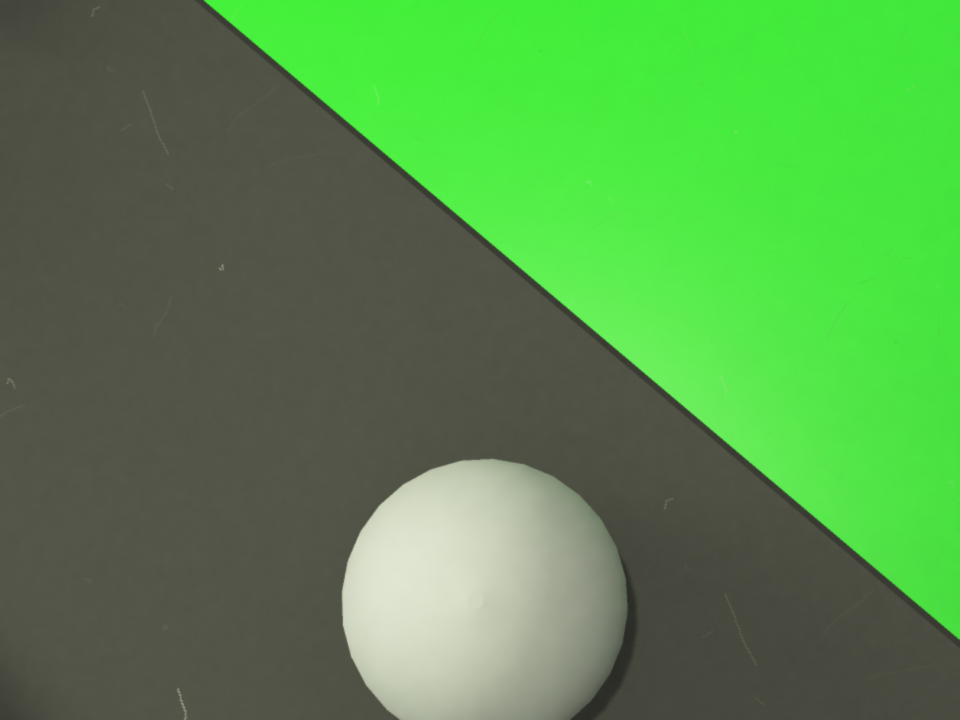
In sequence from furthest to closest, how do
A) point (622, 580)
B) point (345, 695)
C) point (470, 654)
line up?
point (345, 695) > point (622, 580) > point (470, 654)

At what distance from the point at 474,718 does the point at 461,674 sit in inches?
0.52

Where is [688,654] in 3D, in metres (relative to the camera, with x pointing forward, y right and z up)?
(0.438, 0.054, -0.076)

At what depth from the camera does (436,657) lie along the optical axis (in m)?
0.377

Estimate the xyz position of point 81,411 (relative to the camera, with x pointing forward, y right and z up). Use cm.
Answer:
(45.8, -10.7, -1.4)

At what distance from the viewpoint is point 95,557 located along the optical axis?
451 mm

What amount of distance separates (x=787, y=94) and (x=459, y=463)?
108.6cm

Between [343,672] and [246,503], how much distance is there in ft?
0.168

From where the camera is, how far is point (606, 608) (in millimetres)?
389

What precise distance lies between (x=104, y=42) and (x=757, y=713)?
0.253 m

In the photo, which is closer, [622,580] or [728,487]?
[622,580]

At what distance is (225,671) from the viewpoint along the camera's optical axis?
17.50 inches

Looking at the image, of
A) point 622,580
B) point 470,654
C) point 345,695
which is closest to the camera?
point 470,654

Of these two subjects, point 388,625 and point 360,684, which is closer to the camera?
point 388,625

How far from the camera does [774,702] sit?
434 millimetres

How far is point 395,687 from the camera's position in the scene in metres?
0.387

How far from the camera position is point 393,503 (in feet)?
1.310

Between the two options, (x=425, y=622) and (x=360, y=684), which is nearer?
(x=425, y=622)

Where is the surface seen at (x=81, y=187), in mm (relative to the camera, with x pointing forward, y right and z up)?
(467, -109, 47)

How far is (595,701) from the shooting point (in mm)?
437

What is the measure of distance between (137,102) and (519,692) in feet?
0.656

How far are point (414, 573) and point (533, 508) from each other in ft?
0.102

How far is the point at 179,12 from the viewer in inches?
18.62
